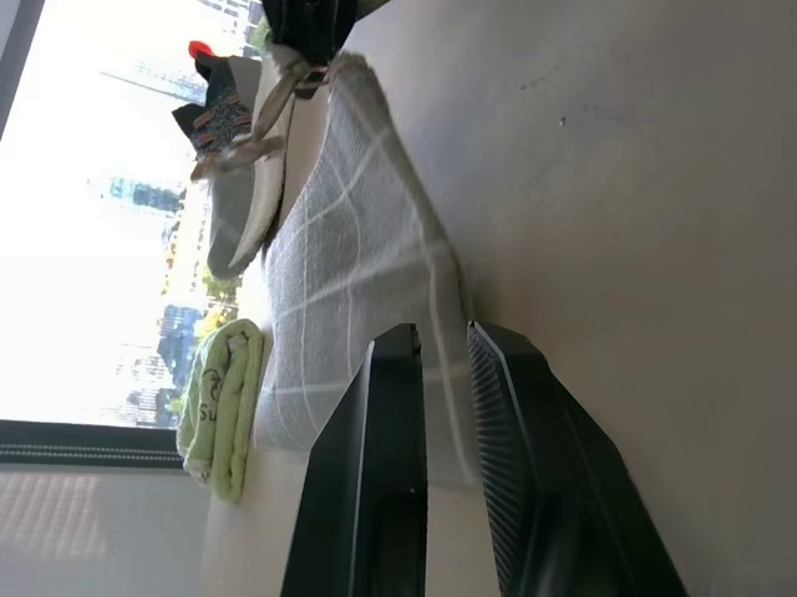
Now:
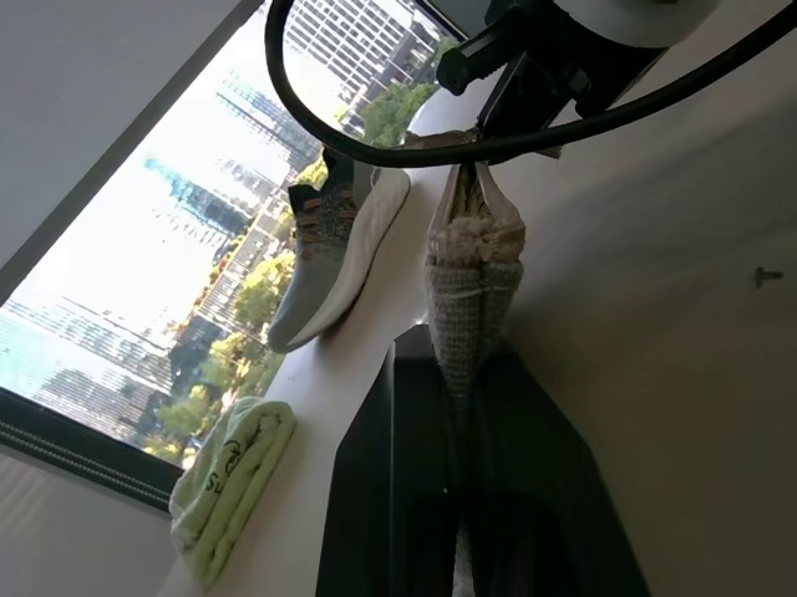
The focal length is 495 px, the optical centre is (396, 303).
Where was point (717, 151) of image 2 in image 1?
out of view
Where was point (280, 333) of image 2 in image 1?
[219, 256]
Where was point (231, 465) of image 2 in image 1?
[216, 392]
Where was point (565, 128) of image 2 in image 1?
moved
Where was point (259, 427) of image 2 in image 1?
[229, 349]
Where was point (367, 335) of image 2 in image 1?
hidden
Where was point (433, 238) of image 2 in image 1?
moved
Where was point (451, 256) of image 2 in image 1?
moved
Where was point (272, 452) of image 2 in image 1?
[251, 367]
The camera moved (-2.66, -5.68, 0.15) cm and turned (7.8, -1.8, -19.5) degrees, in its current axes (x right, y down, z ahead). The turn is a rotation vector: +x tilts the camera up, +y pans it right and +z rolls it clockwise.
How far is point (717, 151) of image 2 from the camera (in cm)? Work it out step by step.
Same point in image 1: out of view, so can't triangulate
Depth by eye ≈ 17.5 cm
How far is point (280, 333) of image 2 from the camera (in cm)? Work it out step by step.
Same point in image 1: (219, 256)
Lens distortion: small
Without the rotation = (219, 256) rotated by (-7.8, 1.8, 19.5) degrees = (252, 270)
Disparity in y = 270 − 333 = -63 px
Pixels from centre = 270 − 303 = -33 px
Depth = (focal length × move down − pixels from centre × move ahead) ÷ disparity = (495 × (-5.68) − (-33) × 0.15) ÷ (-63) = (-2811.6 − (-4.95)) ÷ (-63) = -2806.65 ÷ (-63) = 44.6 cm
